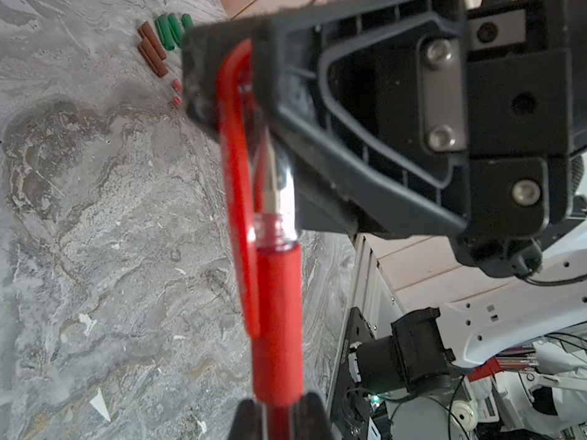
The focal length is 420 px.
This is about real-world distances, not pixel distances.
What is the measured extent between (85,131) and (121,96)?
6.7 cm

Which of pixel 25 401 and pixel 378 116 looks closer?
pixel 378 116

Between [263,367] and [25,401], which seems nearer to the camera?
[263,367]

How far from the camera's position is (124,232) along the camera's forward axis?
0.333 m

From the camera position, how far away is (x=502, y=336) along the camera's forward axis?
465 mm

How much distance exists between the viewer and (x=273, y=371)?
0.084 m

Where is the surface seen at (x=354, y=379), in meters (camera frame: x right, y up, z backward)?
(0.079, -0.193, -0.570)

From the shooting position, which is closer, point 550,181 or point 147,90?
point 550,181

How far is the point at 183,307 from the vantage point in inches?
14.30

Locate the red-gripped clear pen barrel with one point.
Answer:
[276,312]

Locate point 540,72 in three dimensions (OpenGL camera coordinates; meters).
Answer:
(0.073, 0.041, -0.123)

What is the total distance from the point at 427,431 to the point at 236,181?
2.612ft

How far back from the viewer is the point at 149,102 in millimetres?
414

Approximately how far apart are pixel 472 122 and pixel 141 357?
273mm

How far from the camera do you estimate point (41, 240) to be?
27.1 centimetres

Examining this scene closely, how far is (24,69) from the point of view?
11.78 inches

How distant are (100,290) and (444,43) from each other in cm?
27.4

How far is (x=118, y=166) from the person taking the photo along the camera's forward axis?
0.350 metres
